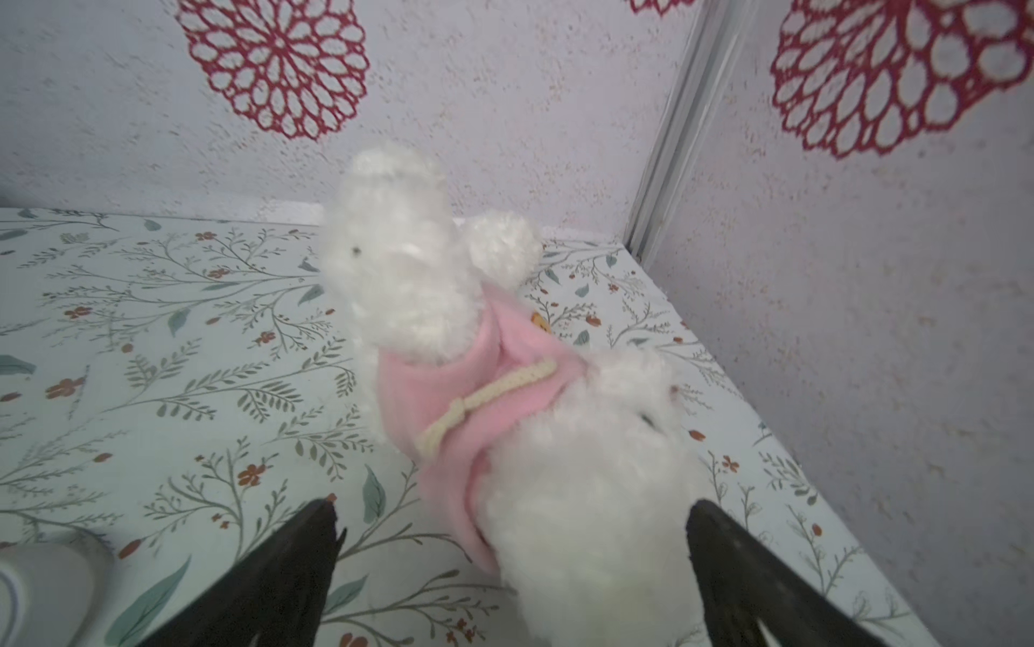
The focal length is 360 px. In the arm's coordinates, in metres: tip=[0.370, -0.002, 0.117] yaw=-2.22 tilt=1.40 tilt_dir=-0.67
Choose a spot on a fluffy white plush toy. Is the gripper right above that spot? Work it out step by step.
Fluffy white plush toy: pixel (561, 477)
Going straight down, the gripper lands at: (506, 564)
Gap right in the image ≈ 0.016 m
Gap up in the image ≈ 0.018 m
Image right, in the arm's axes = (cos(yaw), sin(yaw)) = (cos(-2.22), sin(-2.22)) = (-0.605, -0.797)
Image up, in the arm's axes = (-sin(yaw), cos(yaw)) = (0.797, -0.605)
Move = gap right × image right + gap up × image up = 0.016 × (-0.605, -0.797) + 0.018 × (0.797, -0.605) = (0.005, -0.024) m
Goal = tip + move = (0.370, -0.002) + (0.005, -0.024) = (0.375, -0.026) m
Length of the move = √(0.005² + (-0.024)²) = 0.025 m
Lined up (within 0.02 m)? 0.025 ≥ 0.02, so no
